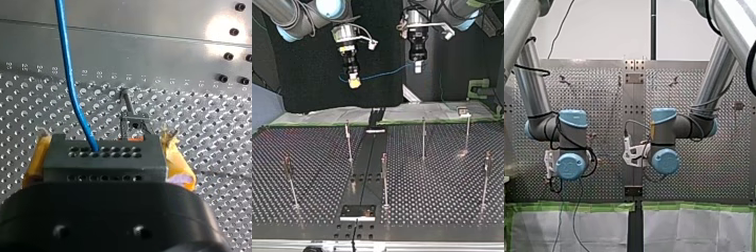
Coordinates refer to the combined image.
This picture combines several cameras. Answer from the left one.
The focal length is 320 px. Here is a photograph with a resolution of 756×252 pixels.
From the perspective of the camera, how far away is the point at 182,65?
1.497 ft

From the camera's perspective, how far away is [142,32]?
439mm

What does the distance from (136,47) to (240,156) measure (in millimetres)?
237

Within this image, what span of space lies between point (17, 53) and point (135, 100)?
0.585 ft

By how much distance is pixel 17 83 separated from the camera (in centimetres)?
45.1

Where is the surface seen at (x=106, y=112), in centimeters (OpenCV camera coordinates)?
(-2.8, -2.1, 47.4)

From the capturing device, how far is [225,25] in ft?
1.45

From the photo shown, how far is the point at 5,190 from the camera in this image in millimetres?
511

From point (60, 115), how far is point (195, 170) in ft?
0.76

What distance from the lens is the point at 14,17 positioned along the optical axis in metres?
0.42

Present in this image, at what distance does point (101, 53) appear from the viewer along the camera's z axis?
1.459ft

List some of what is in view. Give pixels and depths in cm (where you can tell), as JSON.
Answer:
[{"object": "dark connector", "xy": [103, 164]}, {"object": "post", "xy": [126, 104], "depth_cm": 45.6}, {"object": "blue cable", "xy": [68, 67]}]

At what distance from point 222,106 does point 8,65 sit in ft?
1.03

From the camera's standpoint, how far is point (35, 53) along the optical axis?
0.44m

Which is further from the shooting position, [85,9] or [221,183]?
[221,183]

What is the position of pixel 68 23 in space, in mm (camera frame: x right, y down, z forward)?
(-77, -138, 428)
